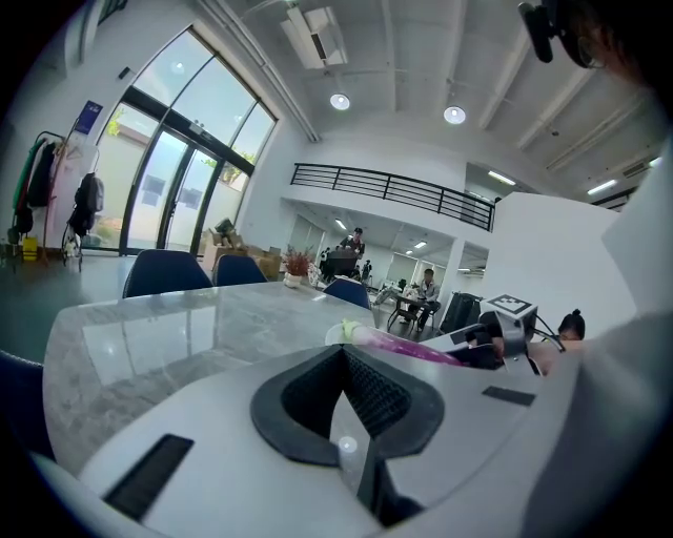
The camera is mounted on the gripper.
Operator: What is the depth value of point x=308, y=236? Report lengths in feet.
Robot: It's about 23.3ft away.
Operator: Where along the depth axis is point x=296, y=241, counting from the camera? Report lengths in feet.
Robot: Somewhere near 20.5ft.
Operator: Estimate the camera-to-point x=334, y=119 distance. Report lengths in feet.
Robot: Maybe 14.2ft.
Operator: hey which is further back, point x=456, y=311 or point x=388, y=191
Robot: Point x=388, y=191 is the more distant one.
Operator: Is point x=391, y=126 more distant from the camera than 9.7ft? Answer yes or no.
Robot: yes
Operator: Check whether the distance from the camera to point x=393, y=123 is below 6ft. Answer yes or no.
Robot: no
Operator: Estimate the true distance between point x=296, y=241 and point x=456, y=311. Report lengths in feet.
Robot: That's roughly 18.9ft.
